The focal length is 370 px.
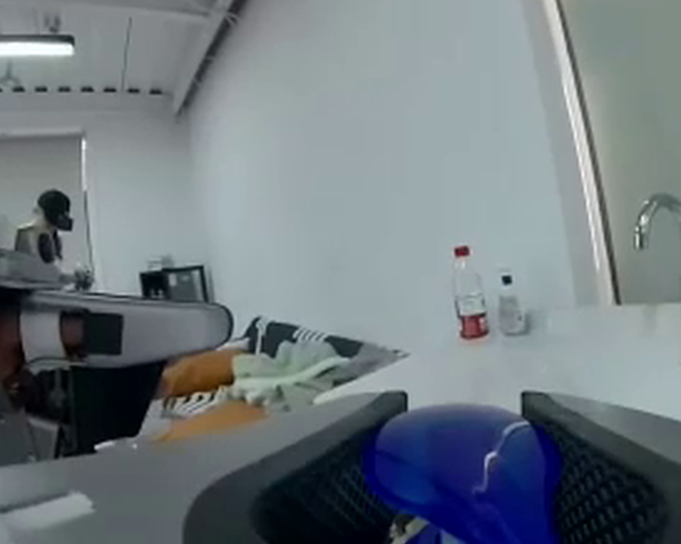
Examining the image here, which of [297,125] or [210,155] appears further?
[210,155]

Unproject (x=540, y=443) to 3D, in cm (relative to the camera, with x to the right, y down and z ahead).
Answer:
(5.0, 4.8, 8.8)

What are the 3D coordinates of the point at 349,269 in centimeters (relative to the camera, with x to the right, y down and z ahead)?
(3.0, -0.8, 141.3)

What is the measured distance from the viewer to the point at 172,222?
3626 millimetres

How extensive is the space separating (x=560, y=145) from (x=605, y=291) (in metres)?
0.387

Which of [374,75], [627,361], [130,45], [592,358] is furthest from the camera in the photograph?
[130,45]

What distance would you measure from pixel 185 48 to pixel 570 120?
320.2 centimetres

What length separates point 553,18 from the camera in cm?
69.2

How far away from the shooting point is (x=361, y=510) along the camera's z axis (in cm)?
9.5

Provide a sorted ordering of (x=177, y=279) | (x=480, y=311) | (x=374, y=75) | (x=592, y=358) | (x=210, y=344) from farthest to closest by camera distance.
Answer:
(x=177, y=279), (x=374, y=75), (x=480, y=311), (x=592, y=358), (x=210, y=344)

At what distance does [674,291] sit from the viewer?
0.625 meters

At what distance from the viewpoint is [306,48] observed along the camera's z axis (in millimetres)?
1442

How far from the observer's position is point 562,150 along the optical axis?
2.225ft

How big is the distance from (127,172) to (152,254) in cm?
80.2

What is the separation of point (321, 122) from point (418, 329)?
85.7 cm

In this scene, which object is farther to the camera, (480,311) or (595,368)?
(480,311)

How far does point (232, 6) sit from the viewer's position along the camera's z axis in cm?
218.3

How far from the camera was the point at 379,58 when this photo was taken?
1068mm

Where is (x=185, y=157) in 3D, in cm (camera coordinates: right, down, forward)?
(-157.8, -106.6, 369.3)

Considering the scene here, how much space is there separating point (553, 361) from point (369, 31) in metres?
1.124

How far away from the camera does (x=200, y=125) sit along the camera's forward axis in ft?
10.364

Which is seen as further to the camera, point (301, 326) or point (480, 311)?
point (301, 326)

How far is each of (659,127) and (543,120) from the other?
0.278 meters
